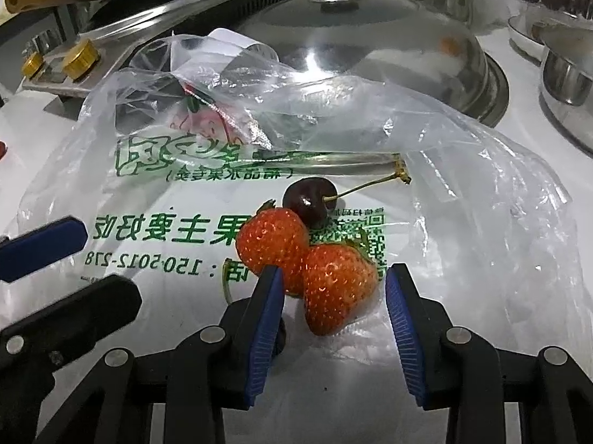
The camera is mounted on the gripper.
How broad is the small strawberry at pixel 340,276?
1.2 inches
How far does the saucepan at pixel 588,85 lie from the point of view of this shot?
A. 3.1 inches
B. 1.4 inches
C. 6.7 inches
C.
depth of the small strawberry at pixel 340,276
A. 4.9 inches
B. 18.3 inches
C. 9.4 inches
A.
